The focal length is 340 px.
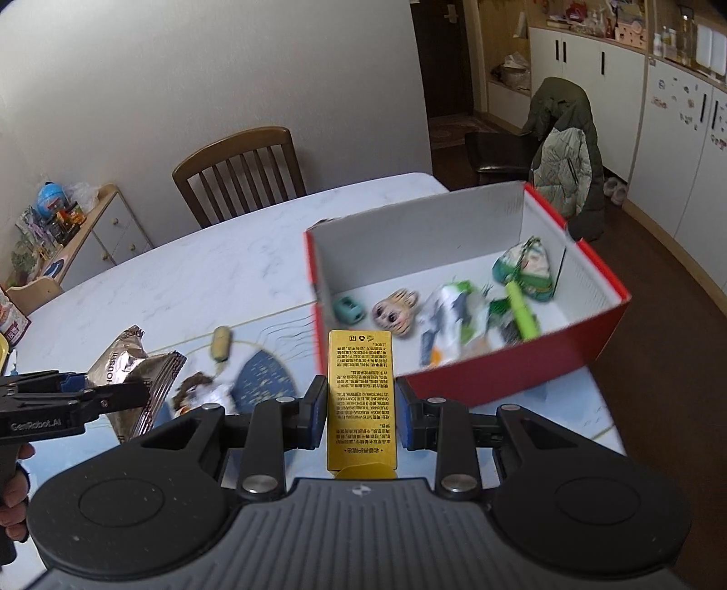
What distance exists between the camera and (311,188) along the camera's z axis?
133.0 cm

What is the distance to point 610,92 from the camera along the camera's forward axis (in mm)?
1209

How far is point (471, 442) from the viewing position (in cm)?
7.1

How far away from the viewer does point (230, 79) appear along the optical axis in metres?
0.94

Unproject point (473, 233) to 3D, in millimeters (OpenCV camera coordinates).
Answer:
(145, -91, 414)

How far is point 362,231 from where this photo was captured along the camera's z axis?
389 millimetres

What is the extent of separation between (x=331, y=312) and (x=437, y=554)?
13.54 inches

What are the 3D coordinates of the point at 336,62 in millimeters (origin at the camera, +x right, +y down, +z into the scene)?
(-85, -860, 991)

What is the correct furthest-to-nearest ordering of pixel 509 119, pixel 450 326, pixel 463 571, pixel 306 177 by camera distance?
pixel 509 119 > pixel 306 177 > pixel 450 326 > pixel 463 571

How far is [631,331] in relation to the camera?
1066mm

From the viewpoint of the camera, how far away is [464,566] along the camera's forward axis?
0.118 ft

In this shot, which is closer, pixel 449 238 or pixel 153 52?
pixel 449 238

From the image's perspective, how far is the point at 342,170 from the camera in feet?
4.29

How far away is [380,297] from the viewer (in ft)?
1.41

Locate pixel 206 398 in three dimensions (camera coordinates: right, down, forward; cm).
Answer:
(-17.1, 10.6, 34.3)

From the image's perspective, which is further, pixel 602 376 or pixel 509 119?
pixel 509 119

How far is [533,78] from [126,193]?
2.54m

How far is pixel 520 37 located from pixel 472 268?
2.44 meters

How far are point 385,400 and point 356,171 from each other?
1325mm

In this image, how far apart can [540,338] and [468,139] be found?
1464 millimetres

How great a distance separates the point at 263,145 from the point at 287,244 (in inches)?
26.92

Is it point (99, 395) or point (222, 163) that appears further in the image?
point (222, 163)

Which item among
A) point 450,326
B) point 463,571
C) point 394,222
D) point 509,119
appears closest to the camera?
point 463,571
